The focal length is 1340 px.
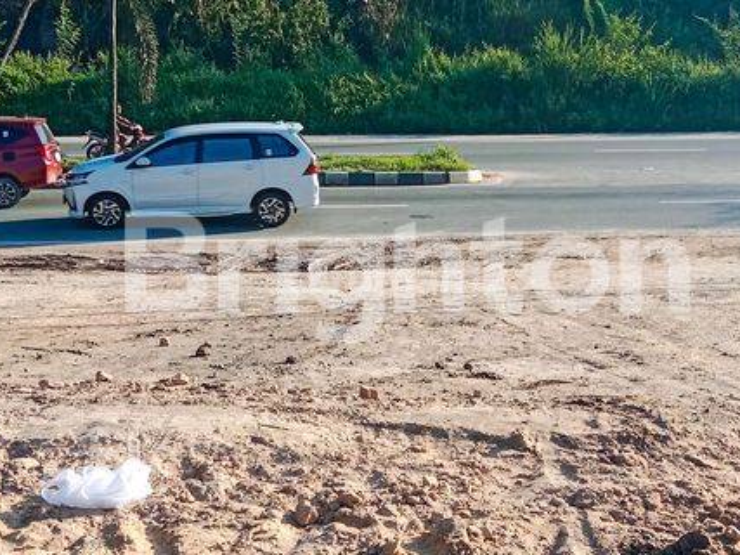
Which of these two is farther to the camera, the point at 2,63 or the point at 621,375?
the point at 2,63

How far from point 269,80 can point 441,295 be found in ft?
71.2

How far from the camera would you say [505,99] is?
1296 inches

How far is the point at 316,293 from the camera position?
42.0 ft

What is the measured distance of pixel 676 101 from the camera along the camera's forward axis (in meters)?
32.8

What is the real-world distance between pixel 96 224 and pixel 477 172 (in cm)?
752

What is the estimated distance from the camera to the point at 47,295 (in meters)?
12.9

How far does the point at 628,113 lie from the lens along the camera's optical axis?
3228 cm

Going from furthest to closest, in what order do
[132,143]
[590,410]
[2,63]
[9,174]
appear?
[2,63], [132,143], [9,174], [590,410]

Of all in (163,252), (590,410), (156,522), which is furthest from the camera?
(163,252)

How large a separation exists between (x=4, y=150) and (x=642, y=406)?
540 inches

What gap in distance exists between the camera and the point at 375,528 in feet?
21.5

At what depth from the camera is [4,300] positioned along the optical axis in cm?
1265

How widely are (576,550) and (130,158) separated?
12.3m

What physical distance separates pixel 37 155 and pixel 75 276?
645 cm

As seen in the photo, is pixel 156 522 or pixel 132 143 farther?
pixel 132 143

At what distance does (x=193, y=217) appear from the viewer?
18.0 m

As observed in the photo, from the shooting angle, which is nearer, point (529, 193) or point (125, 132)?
point (529, 193)

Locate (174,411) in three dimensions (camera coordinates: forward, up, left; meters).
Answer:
(8.11, -0.81, 1.18)

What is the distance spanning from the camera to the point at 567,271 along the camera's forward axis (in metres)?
14.0

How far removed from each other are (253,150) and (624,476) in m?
11.3

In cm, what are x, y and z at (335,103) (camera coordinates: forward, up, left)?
(3241, 422, 84)

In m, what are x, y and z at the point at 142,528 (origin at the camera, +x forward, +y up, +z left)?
(6.58, -1.23, 1.11)
